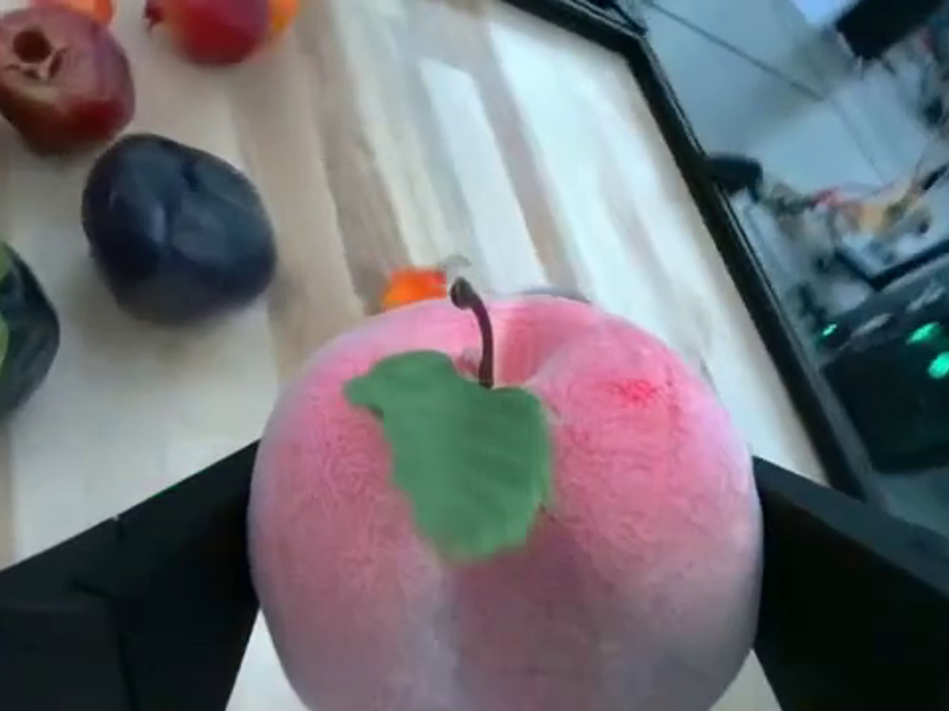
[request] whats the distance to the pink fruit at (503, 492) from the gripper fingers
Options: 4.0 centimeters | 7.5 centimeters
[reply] 4.0 centimeters
